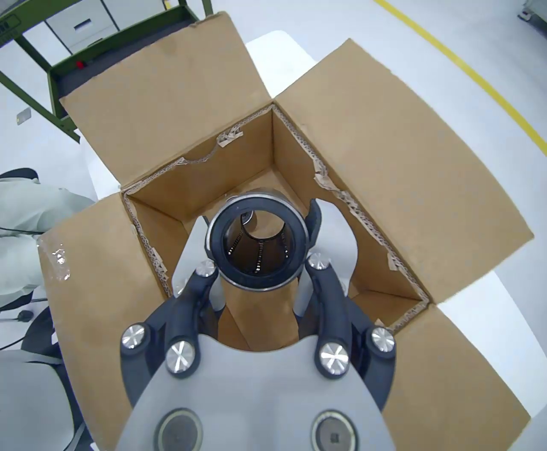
[request] What is the depth value of the surface at (x=95, y=268), in m?
[reply] 0.220
[request] Which object lies further away from the lens, the surface at (x=267, y=156) or the surface at (x=253, y=24)?
[reply] surface at (x=253, y=24)
[request] Looking at this photo, what's the depth of the surface at (x=375, y=40), in m?
[reply] 1.267
[request] depth from camera for the surface at (x=449, y=162)
In m, please.
[reply] 0.196
[request] How far away from the viewer does the surface at (x=362, y=177) sit, in m?
[reply] 0.222
[request] From the viewpoint of this shot, is the surface at (x=274, y=144) under 0.6 meters away?
[reply] yep
